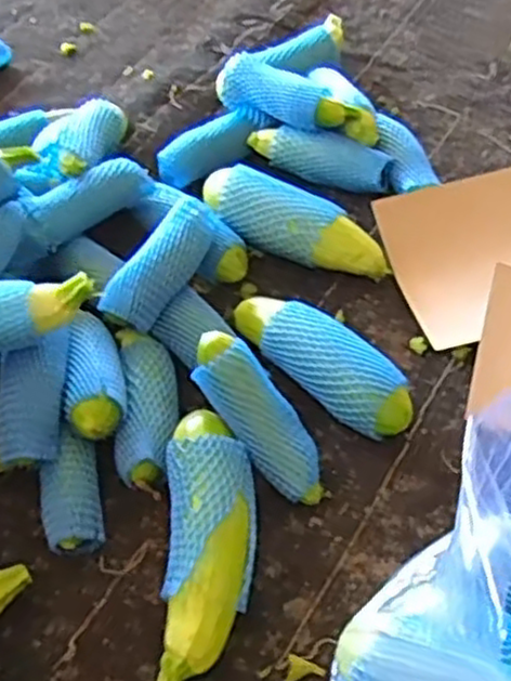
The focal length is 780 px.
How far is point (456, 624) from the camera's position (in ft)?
1.967

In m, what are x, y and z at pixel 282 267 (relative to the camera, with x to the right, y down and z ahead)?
(0.034, -0.093, 1.010)

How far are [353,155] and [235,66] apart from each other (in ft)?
0.770

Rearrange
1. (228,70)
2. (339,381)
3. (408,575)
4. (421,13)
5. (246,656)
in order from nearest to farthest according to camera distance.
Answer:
(408,575) → (246,656) → (339,381) → (228,70) → (421,13)

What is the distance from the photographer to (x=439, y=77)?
1243 mm

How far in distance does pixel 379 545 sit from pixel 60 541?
1.050 ft

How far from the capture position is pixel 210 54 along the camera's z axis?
130.6cm

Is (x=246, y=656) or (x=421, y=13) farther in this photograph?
(x=421, y=13)

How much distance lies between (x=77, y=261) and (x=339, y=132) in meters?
0.393

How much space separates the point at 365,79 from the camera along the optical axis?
1249mm

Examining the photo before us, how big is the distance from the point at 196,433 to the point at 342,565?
0.651 feet

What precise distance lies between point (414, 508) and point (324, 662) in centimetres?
18.2

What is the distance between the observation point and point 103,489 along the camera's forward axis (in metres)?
0.856

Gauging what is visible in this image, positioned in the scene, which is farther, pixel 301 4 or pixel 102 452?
pixel 301 4

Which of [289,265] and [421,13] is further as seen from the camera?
[421,13]

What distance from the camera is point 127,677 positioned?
72.8 cm

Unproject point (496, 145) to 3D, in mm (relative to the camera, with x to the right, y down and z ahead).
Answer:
(349, -281, 1133)

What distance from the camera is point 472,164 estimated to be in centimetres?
110.9

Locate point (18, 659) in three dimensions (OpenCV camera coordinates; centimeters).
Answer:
(-22.5, 30.5, 74.6)

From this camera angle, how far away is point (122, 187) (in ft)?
3.340

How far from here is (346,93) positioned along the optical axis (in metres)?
1.094

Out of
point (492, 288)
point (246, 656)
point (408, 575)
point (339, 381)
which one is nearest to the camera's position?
point (408, 575)

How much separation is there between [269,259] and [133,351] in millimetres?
223
